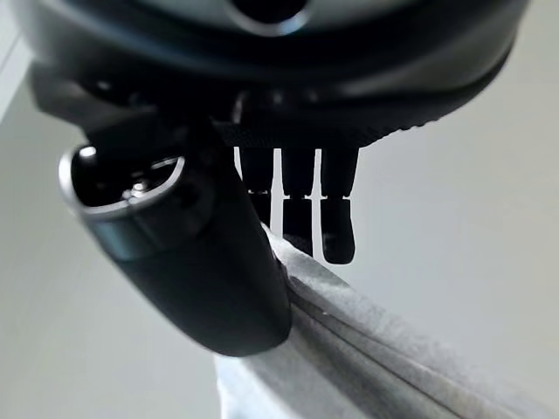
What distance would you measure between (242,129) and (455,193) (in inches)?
20.41

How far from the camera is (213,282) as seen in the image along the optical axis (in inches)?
2.72

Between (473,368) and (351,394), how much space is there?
4.9 centimetres

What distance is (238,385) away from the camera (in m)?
0.10

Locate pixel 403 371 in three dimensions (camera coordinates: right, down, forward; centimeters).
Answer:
(4.5, 5.5, 9.4)

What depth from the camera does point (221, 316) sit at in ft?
0.25

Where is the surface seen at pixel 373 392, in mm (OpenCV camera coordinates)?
(34, 62, 95)

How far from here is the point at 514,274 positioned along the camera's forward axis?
42.4cm

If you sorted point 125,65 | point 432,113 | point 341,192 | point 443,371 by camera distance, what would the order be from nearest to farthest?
1. point 125,65
2. point 432,113
3. point 443,371
4. point 341,192

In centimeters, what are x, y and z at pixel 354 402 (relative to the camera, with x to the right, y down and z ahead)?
(2.6, 6.5, 9.3)

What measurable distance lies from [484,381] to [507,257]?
447 mm

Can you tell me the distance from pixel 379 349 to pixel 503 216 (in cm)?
49.3

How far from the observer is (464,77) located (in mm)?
65

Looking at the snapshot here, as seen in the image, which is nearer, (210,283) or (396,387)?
(210,283)

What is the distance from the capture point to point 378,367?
9.6 cm

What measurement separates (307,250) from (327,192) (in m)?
0.03

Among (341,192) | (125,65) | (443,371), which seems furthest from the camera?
(341,192)

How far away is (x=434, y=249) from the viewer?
46.2cm

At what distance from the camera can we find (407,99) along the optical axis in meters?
0.06

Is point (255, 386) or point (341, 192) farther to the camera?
point (341, 192)

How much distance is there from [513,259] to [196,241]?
547 millimetres

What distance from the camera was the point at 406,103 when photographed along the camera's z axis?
65 millimetres

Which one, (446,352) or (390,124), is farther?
(446,352)
